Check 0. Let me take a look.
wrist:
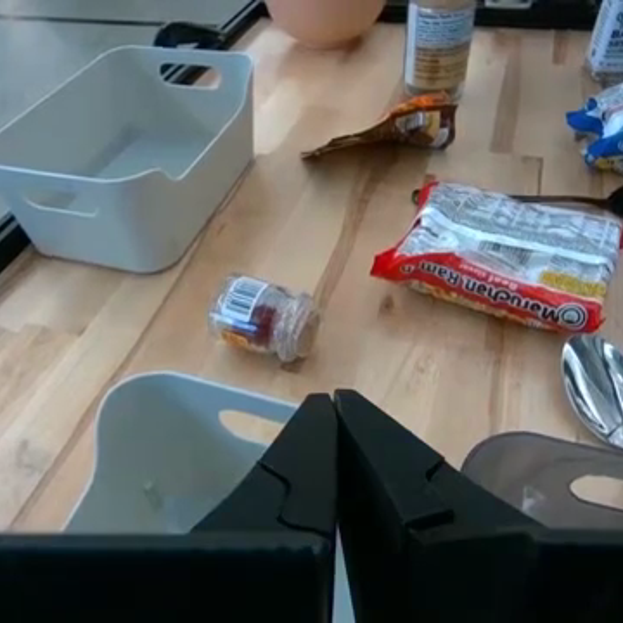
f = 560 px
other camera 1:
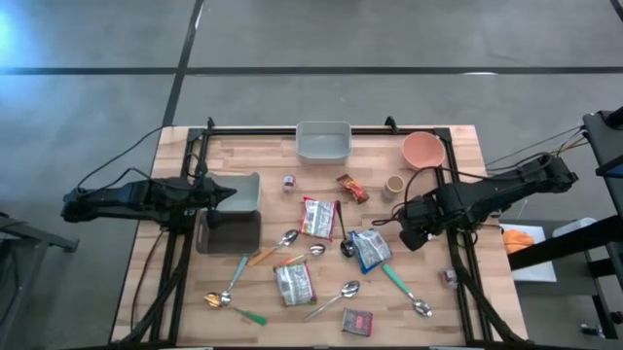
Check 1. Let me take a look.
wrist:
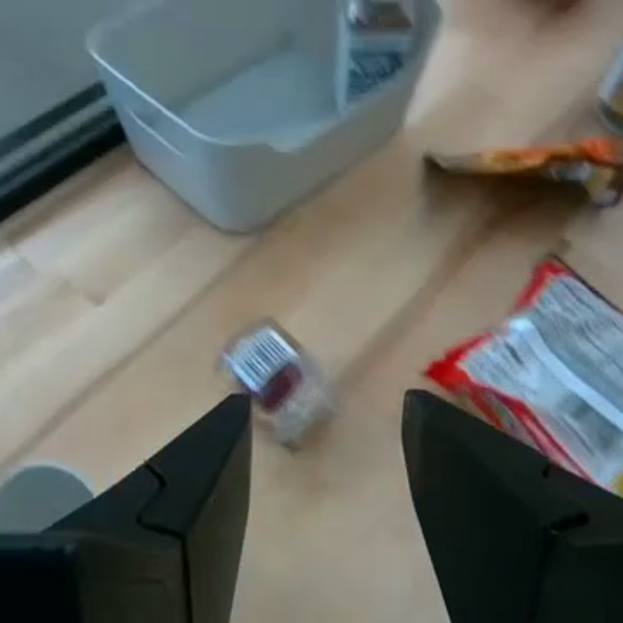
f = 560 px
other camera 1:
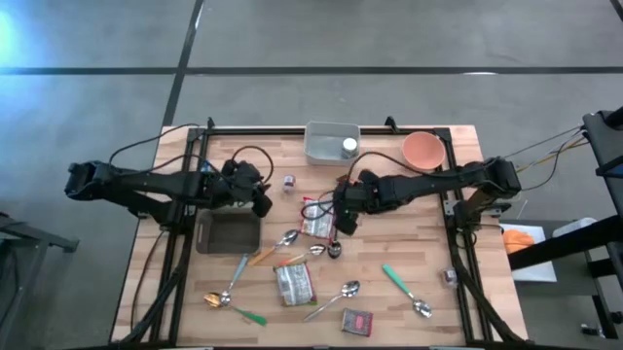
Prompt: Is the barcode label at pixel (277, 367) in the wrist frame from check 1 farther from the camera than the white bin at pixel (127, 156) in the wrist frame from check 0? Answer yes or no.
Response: no

